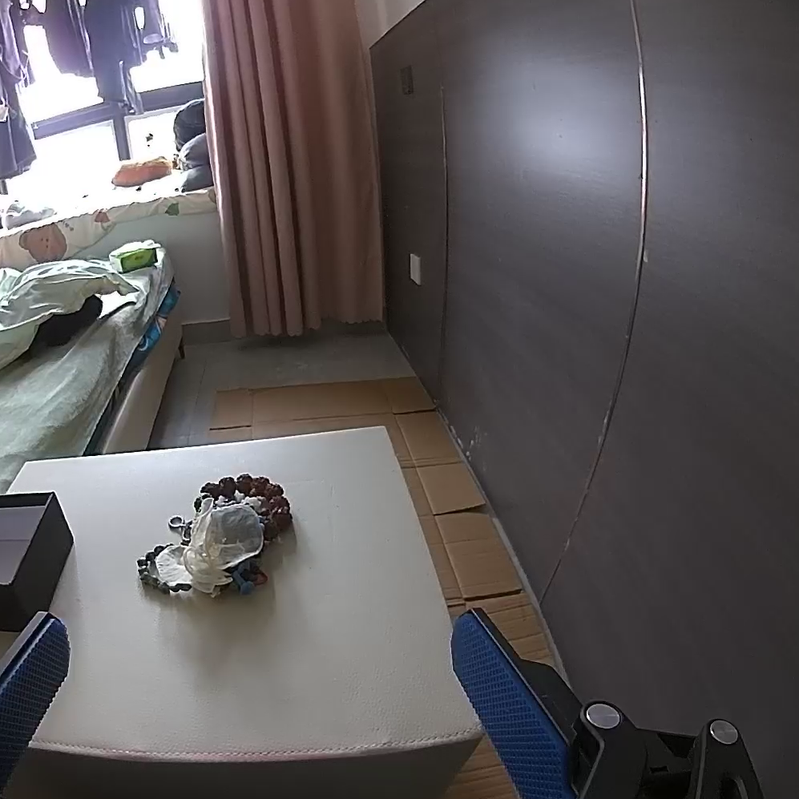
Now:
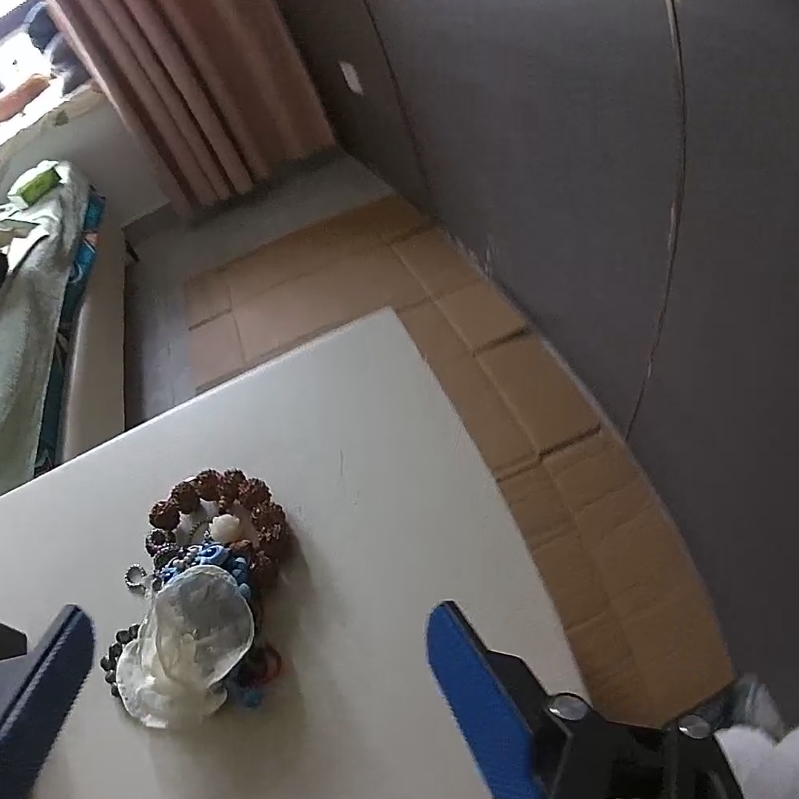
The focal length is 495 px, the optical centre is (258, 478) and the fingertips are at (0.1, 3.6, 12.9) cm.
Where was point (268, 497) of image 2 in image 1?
[282, 494]
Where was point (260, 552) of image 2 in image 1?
[272, 518]
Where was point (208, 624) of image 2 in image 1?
[235, 536]
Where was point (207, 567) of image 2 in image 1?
[245, 507]
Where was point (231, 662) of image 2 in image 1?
[243, 557]
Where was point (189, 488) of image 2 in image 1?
[231, 481]
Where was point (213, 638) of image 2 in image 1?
[235, 545]
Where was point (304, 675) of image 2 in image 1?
[279, 589]
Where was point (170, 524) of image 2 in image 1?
[213, 496]
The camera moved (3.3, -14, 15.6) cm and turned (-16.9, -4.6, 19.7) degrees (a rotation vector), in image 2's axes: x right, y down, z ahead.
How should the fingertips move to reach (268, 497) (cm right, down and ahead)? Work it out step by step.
In image 1: (282, 494)
Lens distortion: small
Without the rotation = (282, 494) rotated by (16.9, 4.6, -19.7) degrees = (302, 331)
Disparity in y = 331 - 497 = -166 px
Pixels from centre = 331 - 478 = -147 px
Depth = (focal length * move down - pixels from centre * move ahead) / disparity = (495 * (-14) - (-147) * 15.6) / (-166) = (-6930 - (-2293.2)) / (-166) = -4636.8 / (-166) = 27.9 cm
Right of the camera = (x - centre x) * depth / focal length = (268 - 258) * 27.9 / 495 = 0.6 cm
Down from the camera = (y - centre y) * depth / focal length = (497 - 478) * 27.9 / 495 = 1.1 cm
From the fingertips = (right, down, depth) - fingertips = (0.6, 1.1, 27.9) - (0.1, 3.6, 12.9) = (0.5, -2.5, 15.0) cm
Between the fingers? no
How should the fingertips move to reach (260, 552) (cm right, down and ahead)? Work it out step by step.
In image 1: (272, 518)
Lens distortion: small
Without the rotation = (272, 518) rotated by (16.9, 4.6, -19.7) degrees = (300, 359)
Disparity in y = 359 - 552 = -193 px
Pixels from centre = 359 - 478 = -119 px
Depth = (focal length * move down - pixels from centre * move ahead) / disparity = (495 * (-14) - (-119) * 15.6) / (-193) = (-6930 - (-1856.4)) / (-193) = -5073.6 / (-193) = 26.3 cm
Right of the camera = (x - centre x) * depth / focal length = (260 - 258) * 26.3 / 495 = 0.1 cm
Down from the camera = (y - centre y) * depth / focal length = (552 - 478) * 26.3 / 495 = 3.9 cm
From the fingertips = (right, down, depth) - fingertips = (0.1, 3.9, 26.3) - (0.1, 3.6, 12.9) = (0.0, 0.3, 13.4) cm
Between the fingers? no
